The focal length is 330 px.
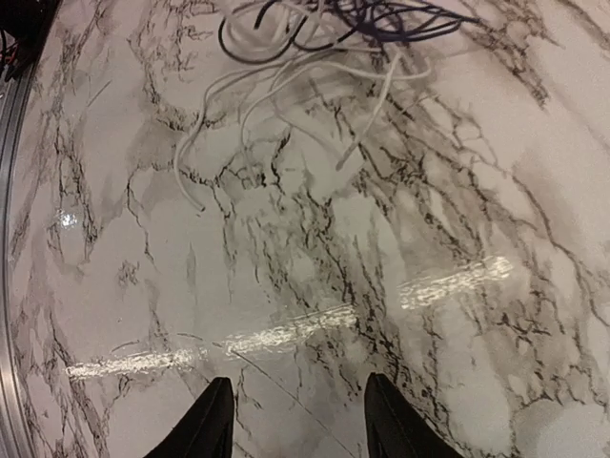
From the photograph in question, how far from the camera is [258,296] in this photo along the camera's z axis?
0.141 meters

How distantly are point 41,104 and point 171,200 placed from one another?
22.2 cm

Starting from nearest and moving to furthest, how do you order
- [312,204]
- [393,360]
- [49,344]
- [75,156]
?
[393,360] < [312,204] < [49,344] < [75,156]

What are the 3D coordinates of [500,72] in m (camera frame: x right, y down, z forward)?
(0.107, -0.081, 0.137)

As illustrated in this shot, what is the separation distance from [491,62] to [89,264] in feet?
0.841

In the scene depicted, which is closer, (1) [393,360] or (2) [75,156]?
(1) [393,360]

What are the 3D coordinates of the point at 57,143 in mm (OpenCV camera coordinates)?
(-192, -66, 209)

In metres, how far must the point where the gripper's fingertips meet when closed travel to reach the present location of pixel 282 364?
0.039

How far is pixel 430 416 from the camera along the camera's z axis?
0.112m

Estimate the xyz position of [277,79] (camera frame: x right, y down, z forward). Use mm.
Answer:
(-11, -80, 166)

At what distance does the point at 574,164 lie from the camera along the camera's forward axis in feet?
0.387

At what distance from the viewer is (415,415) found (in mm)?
68

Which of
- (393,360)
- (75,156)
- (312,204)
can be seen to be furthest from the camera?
(75,156)

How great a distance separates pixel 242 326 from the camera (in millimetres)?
140

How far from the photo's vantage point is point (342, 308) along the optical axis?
5.17 inches

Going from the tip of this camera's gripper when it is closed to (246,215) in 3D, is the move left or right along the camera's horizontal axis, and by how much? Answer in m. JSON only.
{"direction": "left", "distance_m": 0.025}

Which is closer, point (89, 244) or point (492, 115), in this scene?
point (492, 115)

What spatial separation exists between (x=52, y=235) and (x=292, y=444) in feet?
0.659

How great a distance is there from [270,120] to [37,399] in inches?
9.72

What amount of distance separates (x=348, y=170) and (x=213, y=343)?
0.100 meters

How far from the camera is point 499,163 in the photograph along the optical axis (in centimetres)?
12.8

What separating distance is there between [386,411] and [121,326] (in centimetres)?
14.3

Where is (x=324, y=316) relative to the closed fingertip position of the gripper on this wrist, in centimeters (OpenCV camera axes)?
(1.0, -1.5, 3.9)

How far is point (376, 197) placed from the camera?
13.9 centimetres

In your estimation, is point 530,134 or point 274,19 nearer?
point 530,134

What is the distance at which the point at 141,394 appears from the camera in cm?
14.3

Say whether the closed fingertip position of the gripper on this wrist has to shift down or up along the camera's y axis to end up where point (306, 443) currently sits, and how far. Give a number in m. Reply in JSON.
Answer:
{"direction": "down", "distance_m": 0.041}
